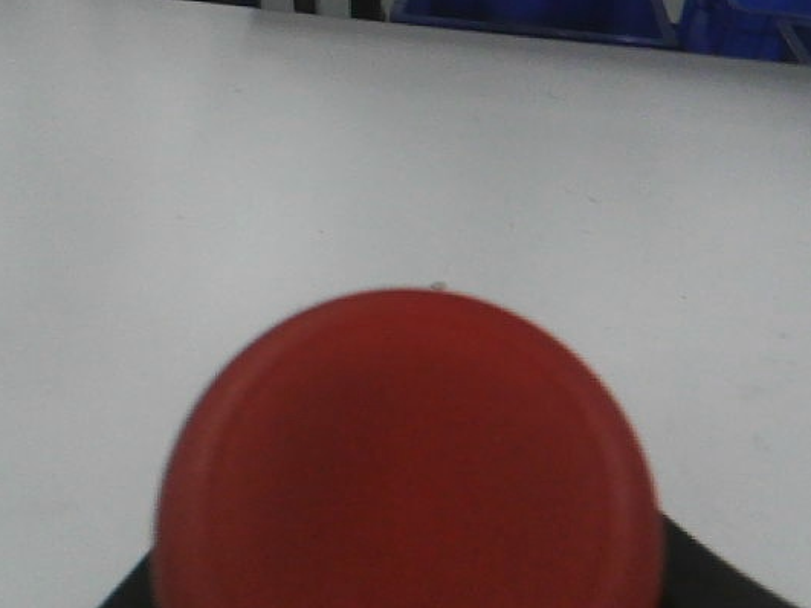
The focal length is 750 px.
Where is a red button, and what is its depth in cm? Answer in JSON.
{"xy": [408, 501], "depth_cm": 7.2}
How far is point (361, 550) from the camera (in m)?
0.07
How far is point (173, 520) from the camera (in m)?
0.07
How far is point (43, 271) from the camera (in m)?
0.28
